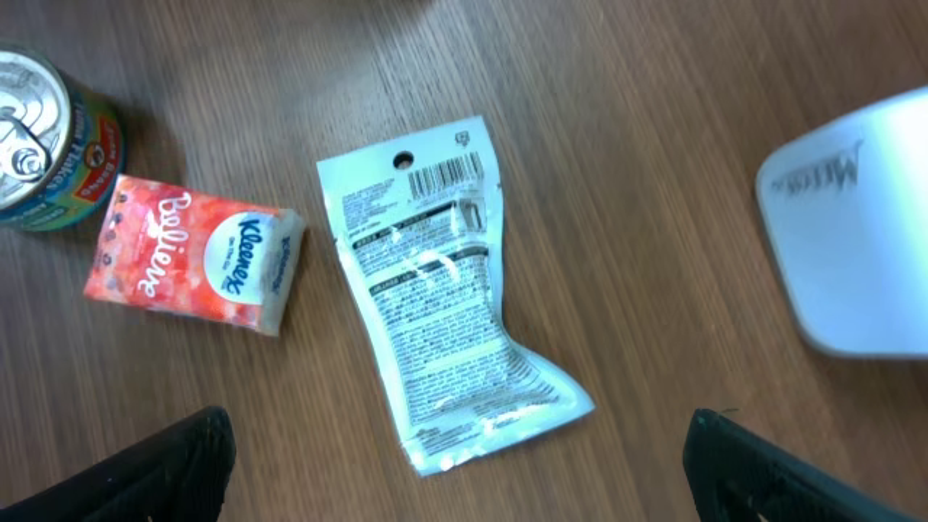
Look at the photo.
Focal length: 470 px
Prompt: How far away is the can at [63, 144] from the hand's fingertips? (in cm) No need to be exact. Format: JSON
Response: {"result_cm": 20}

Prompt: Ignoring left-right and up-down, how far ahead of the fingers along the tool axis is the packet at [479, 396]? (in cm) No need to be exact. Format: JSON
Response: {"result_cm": 7}

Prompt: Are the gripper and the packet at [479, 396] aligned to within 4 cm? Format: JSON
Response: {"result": false}

